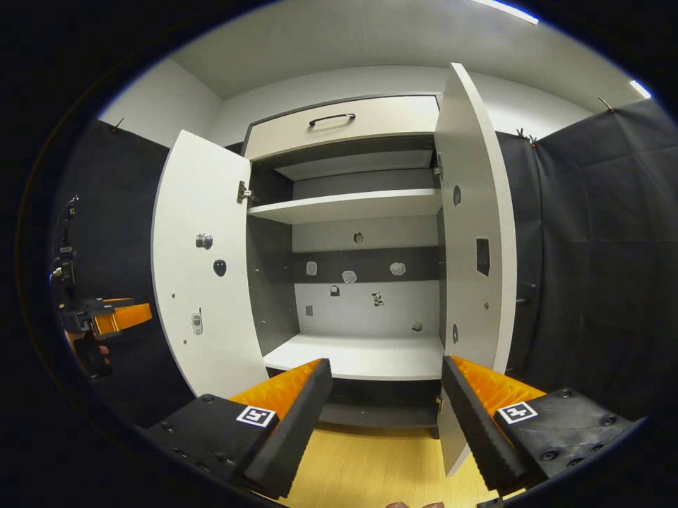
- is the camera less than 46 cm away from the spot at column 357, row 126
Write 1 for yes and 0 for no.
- 1
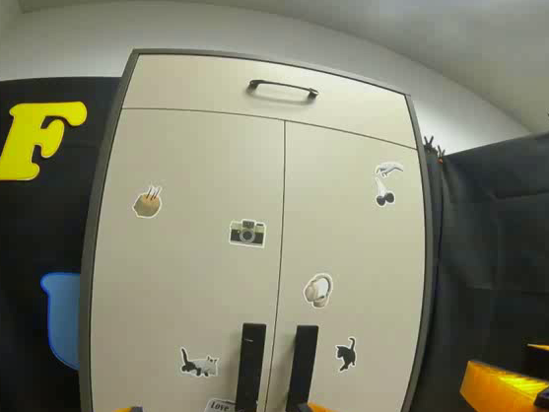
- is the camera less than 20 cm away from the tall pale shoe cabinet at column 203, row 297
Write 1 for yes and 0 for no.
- 0
